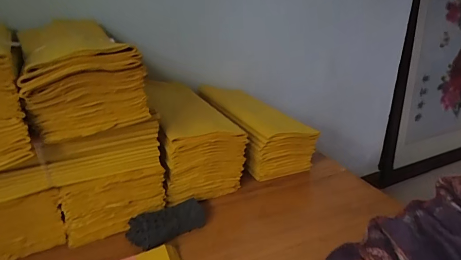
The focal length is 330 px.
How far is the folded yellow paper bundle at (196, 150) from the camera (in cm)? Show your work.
Edge pixels: (171, 82), (171, 205)
Physical size ≈ 24.4 cm
Apparent size = 205 − 82 = 123 px
Distance from the camera = focal length × physical size ÷ apparent size = 330 × 24.4 ÷ 123 = 65.5 cm
